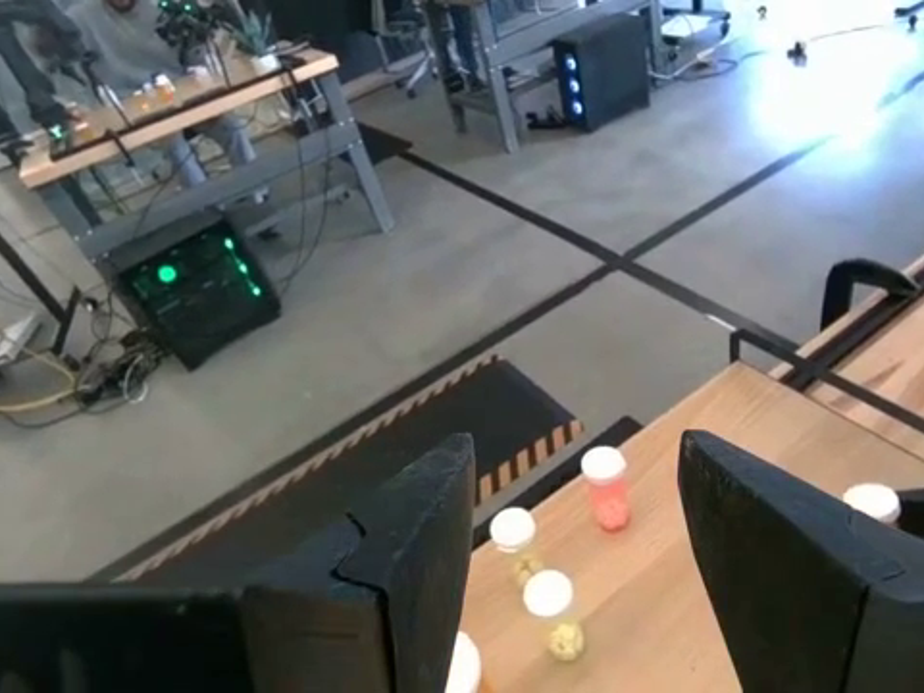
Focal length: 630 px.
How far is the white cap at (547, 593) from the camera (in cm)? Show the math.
Physical span ≈ 2.6 cm
Edges: (524, 593), (572, 593)
Span in pixels = 572 - 524 = 48 px
Depth = focal length * physical span / span in pixels = 630 * 2.6 / 48 = 34.1 cm
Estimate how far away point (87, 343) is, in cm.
276.8
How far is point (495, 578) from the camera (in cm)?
41.9
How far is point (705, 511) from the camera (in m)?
0.093
